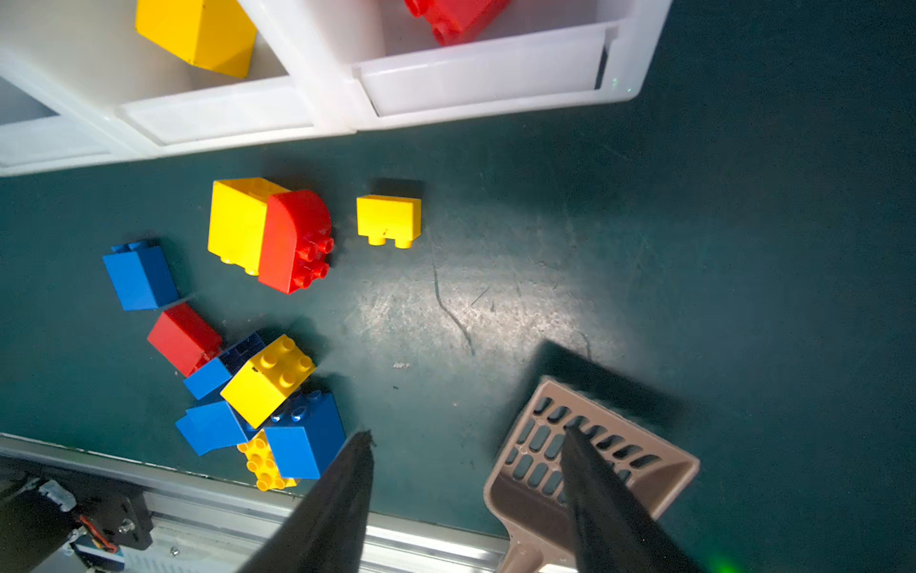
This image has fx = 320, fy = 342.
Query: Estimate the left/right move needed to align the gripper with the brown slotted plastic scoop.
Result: 4.4 centimeters right.
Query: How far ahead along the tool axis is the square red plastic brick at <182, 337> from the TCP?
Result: 11.8 centimeters.
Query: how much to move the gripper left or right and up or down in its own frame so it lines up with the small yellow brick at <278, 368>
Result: 11.2 centimeters left and 5.6 centimeters down.
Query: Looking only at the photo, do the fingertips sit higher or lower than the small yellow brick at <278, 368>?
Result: Lower.
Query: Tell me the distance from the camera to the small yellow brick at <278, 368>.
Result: 20.2 centimeters.
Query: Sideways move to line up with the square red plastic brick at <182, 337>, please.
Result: 18.9 centimeters left.
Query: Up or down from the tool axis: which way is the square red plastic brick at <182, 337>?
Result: Down.
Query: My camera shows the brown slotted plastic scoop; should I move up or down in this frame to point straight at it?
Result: Down.
